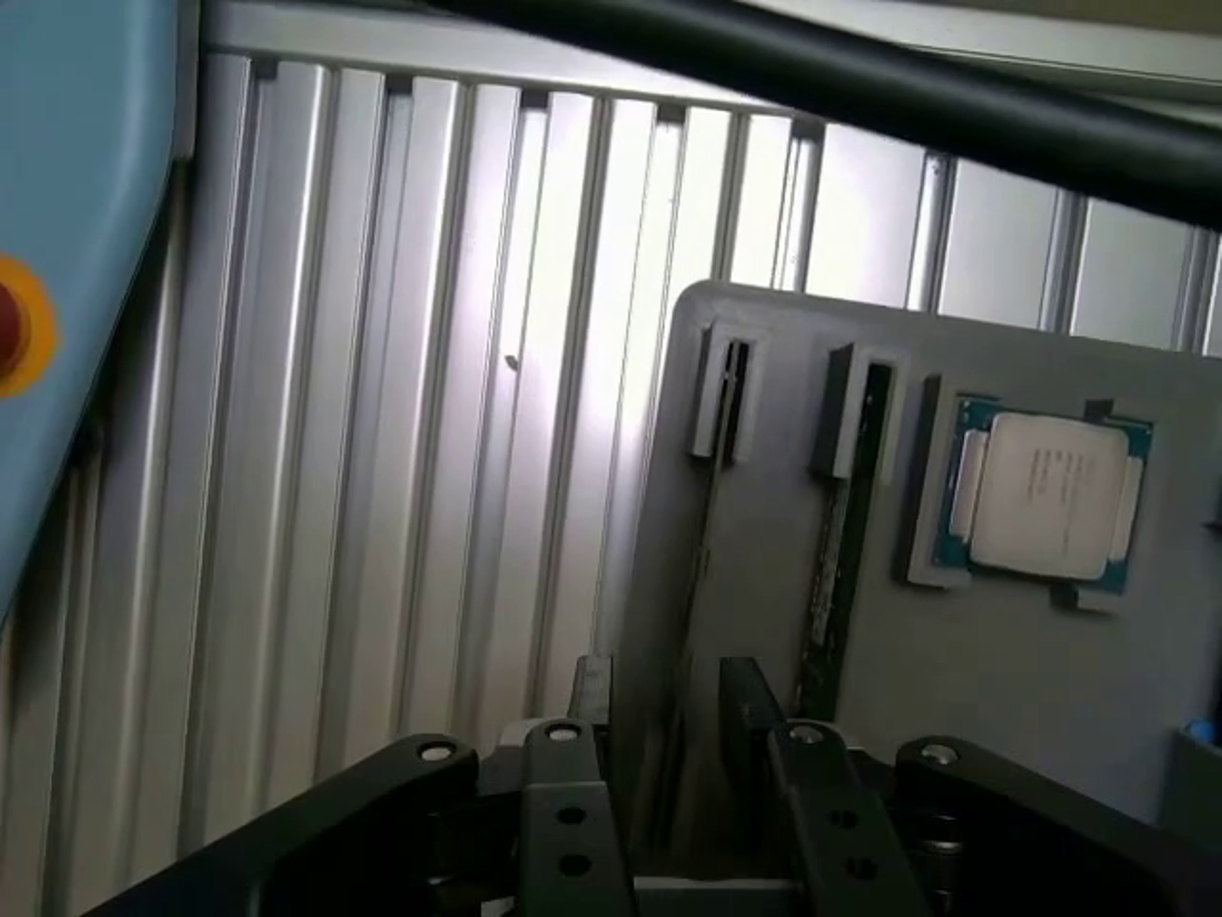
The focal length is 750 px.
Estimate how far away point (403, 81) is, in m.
0.222
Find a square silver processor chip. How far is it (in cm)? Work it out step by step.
Location: (1051, 495)
Opposite edges: (1037, 573), (1067, 419)
Span in the image = √((1067 − 1037)² + (573 − 419)²) = 157 px
True span ≈ 4.2 cm
Distance from the camera = focal length × true span ÷ span in the image = 750 × 4.2 ÷ 157 = 20.1 cm
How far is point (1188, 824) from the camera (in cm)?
20.6
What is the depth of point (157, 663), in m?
0.228
